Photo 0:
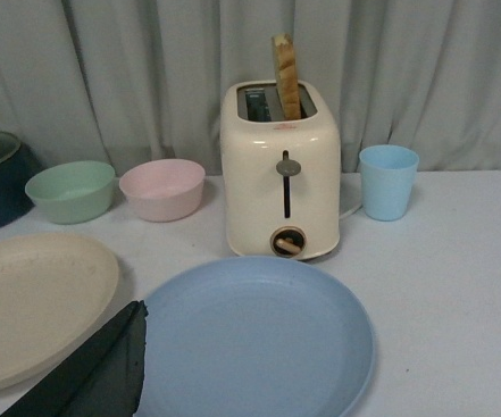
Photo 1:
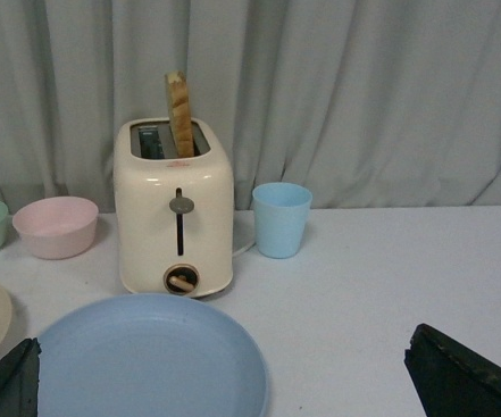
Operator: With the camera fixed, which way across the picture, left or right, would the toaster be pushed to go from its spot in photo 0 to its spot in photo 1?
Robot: left
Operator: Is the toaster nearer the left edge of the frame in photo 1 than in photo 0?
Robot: yes
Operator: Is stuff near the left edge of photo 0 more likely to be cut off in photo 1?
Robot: yes
